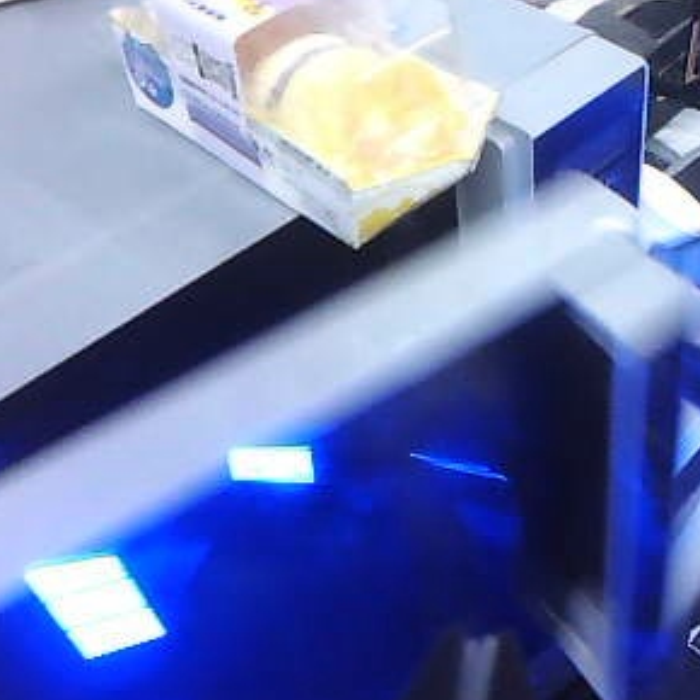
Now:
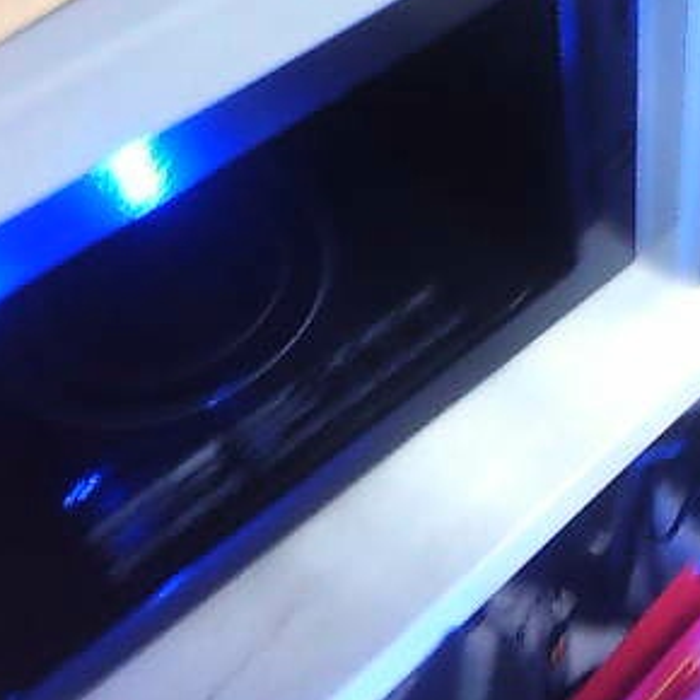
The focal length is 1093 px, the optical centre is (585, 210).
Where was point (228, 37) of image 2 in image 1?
[45, 315]
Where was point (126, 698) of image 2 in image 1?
out of view
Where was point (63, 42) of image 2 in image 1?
out of view
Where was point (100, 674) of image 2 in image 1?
out of view
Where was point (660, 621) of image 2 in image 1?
out of view
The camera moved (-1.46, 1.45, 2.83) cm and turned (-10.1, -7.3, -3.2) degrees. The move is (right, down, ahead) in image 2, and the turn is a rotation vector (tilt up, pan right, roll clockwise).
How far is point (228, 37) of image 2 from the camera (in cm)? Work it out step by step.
Match in image 1: (45, 315)
Lens distortion: small
With the camera's turn undone = (45, 315) rotated by (10.1, 7.3, 3.2) degrees = (209, 96)
Shift in y = 96 − 37 = 59 px
Pixels from centre = 96 − 210 = -114 px
Depth = (focal length × move down − pixels from centre × move ahead) ÷ shift = (1093 × 1.45 − (-114) × 2.83) ÷ 59 = (1584.85 − (-322.62)) ÷ 59 = 1907.47 ÷ 59 = 32.3 cm
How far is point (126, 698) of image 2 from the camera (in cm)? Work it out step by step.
Match in image 1: out of view, so can't triangulate
Depth by eye ≈ 45.1 cm
